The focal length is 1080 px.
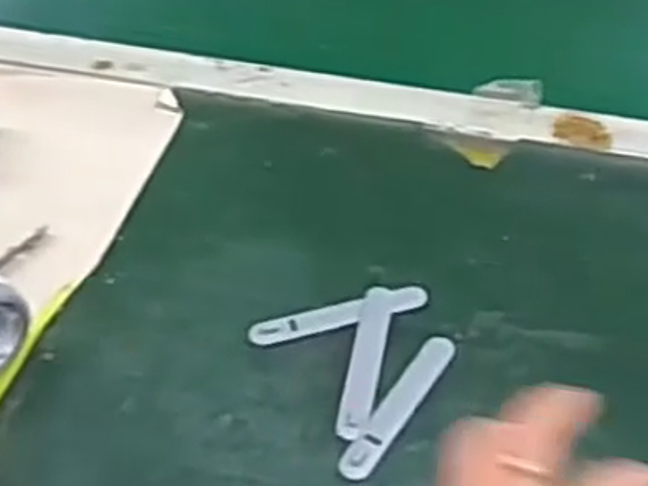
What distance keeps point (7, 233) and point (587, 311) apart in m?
0.324

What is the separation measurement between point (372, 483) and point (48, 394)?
0.168m

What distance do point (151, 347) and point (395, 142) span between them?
0.208m

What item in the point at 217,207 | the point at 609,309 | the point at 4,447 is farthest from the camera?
the point at 217,207

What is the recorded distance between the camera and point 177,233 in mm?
625

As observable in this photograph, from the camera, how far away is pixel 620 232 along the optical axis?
0.623m

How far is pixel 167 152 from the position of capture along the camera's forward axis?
672 mm

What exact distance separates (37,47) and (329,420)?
1.299 ft

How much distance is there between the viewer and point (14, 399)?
1.770ft

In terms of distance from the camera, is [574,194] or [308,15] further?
[308,15]

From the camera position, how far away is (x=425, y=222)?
24.80 inches

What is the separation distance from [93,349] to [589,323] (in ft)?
0.853

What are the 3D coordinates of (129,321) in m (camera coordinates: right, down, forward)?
(-0.103, 0.041, 0.579)

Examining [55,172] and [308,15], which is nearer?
[55,172]

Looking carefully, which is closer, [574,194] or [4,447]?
[4,447]

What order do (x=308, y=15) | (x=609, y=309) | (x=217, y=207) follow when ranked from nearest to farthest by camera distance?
(x=609, y=309), (x=217, y=207), (x=308, y=15)

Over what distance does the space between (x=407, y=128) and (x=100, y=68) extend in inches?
8.44

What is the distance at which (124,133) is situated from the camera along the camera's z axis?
682mm

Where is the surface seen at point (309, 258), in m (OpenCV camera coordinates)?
(-0.008, 0.009, 0.611)

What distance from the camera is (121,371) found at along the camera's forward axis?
55.3cm

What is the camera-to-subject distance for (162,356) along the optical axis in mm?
561

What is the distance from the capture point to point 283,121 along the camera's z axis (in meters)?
0.691

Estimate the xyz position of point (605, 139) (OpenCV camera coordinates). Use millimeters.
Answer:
(179, -66, 677)
